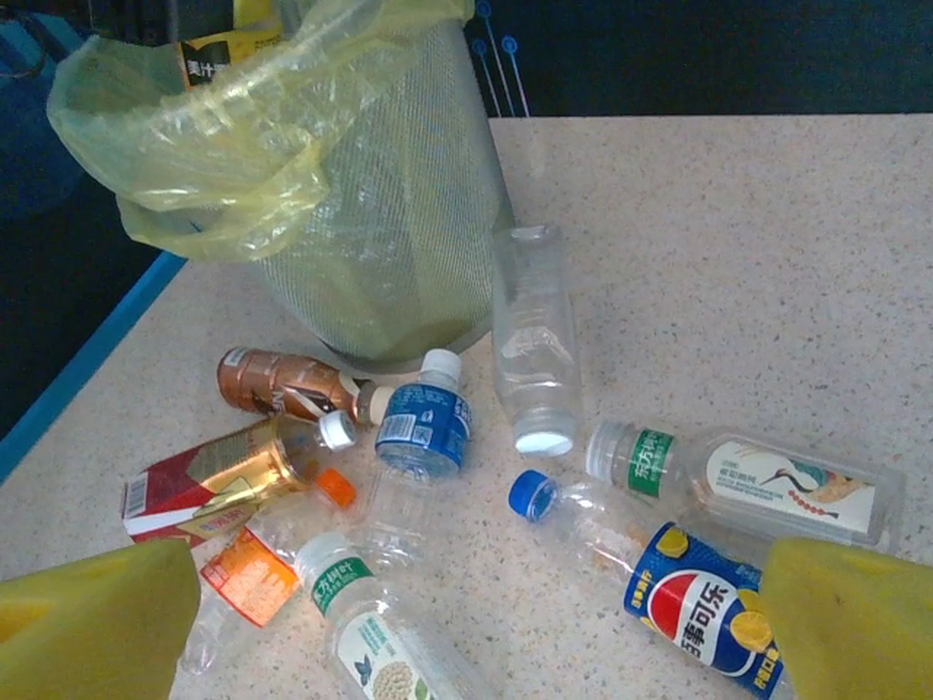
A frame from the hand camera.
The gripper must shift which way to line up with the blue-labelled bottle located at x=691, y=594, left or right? right
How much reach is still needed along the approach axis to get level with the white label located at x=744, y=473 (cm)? approx. 17.8 cm
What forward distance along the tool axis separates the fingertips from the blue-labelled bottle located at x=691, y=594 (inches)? approx. 5.3 in
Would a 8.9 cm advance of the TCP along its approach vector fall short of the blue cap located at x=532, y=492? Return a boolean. true
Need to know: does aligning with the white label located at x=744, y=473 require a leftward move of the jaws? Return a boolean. false
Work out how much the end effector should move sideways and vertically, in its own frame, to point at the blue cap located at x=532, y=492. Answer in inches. 1.5 in to the right, 6.5 in down
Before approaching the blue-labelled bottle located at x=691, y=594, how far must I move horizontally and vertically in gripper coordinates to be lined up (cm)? 11.0 cm to the right, 16.0 cm down
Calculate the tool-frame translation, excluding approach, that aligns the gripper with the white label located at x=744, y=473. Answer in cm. 14.6 cm to the right, 11.9 cm down
